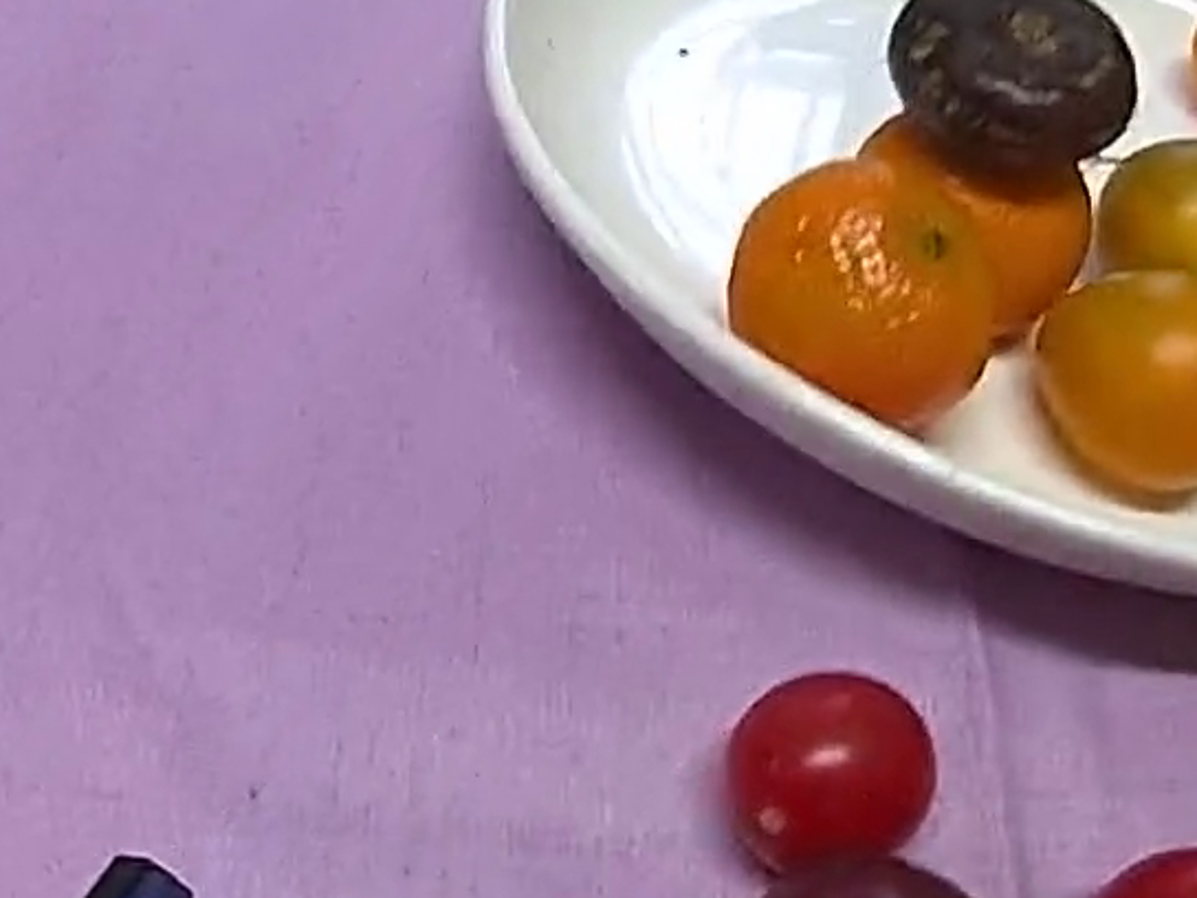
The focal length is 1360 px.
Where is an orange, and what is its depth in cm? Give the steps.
Pixel: (859, 276)
Opposite edges: (746, 222), (992, 345)
Apparent size = sqrt((992 - 746)**2 + (345 - 222)**2) = 275 px
Real size ~ 4.3 cm
Distance = focal length * real size / apparent size = 1360 * 4.3 / 275 = 21.3 cm
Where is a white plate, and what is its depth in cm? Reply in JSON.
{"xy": [687, 29], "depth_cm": 30.4}
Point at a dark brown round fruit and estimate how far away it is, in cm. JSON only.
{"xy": [1006, 69], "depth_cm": 21.4}
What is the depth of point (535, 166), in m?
0.22
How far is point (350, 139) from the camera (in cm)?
26.6
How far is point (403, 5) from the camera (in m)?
0.30
